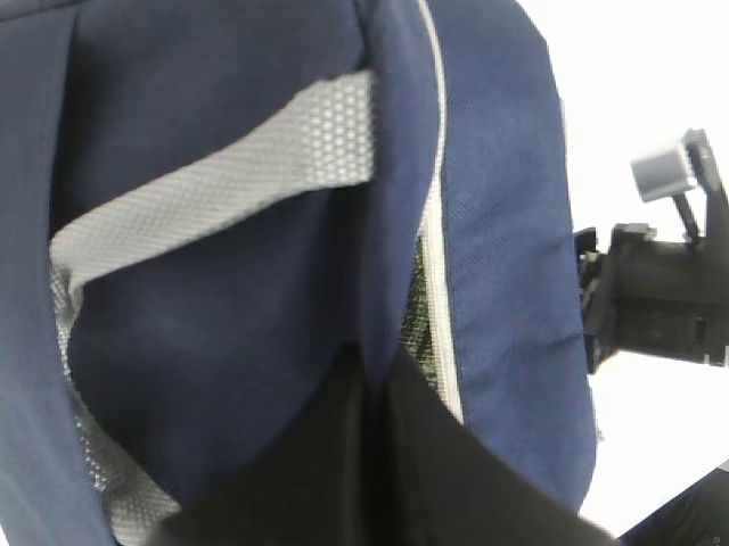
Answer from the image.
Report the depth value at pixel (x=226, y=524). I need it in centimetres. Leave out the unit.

5.7

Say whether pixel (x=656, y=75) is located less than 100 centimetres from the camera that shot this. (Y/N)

Y.

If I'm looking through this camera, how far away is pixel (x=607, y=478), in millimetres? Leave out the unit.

530

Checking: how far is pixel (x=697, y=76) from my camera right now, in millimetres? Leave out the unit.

553

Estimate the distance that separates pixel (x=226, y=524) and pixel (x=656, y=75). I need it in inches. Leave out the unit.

22.5

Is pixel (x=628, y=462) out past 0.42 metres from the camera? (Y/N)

Y.

